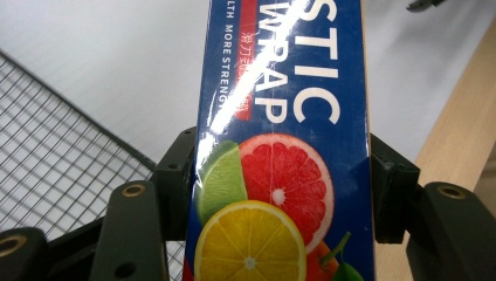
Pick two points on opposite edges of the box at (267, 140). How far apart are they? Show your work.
Physical size: about 5.5 cm
Edge pixels: (197, 140), (367, 140)
Apparent size = 367 - 197 = 170 px
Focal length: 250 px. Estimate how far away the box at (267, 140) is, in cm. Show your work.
Distance from the camera = focal length * physical size / apparent size = 250 * 5.5 / 170 = 8.1 cm
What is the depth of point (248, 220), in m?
0.074
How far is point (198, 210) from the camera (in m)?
0.076
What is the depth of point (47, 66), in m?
0.269
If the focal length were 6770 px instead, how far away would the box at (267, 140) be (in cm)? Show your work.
Distance from the camera = focal length * physical size / apparent size = 6770 * 5.5 / 170 = 219.0 cm
